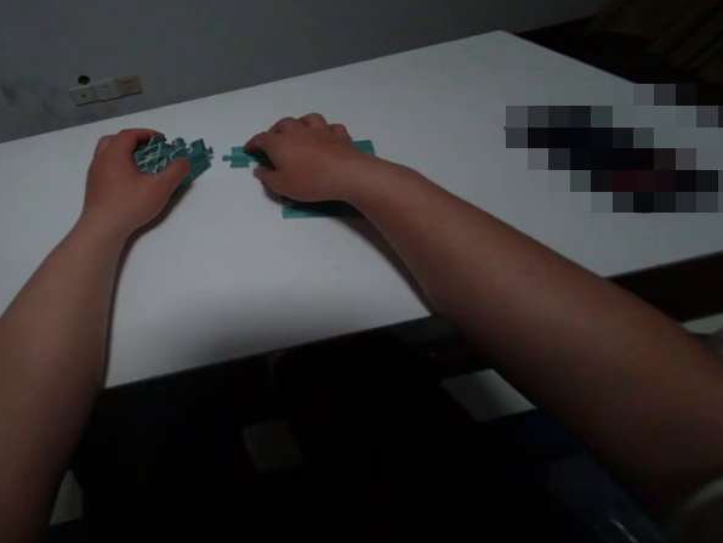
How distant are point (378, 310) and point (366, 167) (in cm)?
14.8

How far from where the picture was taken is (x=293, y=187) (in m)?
0.334

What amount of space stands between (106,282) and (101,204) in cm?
9.0

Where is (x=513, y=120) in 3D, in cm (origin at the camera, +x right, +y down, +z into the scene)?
(15.0, -20.8, 46.2)

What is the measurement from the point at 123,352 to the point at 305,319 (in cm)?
15.0

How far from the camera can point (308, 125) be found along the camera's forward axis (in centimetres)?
35.7

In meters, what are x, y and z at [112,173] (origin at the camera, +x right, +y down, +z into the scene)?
(-0.208, -0.109, 0.273)

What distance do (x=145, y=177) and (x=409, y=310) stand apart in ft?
0.863

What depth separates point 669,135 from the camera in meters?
0.436

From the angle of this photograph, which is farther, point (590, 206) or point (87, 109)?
point (87, 109)

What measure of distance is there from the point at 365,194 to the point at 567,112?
0.842 ft

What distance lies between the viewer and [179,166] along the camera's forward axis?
0.323 meters

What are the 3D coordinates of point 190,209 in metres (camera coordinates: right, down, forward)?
(-0.162, -0.077, 0.349)

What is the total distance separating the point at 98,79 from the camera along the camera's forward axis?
2.830 ft

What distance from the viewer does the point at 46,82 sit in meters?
0.776

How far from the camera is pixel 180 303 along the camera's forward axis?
11.85 inches

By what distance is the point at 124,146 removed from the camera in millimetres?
282

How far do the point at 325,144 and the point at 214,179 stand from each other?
0.135 metres

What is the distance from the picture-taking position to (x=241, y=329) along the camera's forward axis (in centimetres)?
30.4
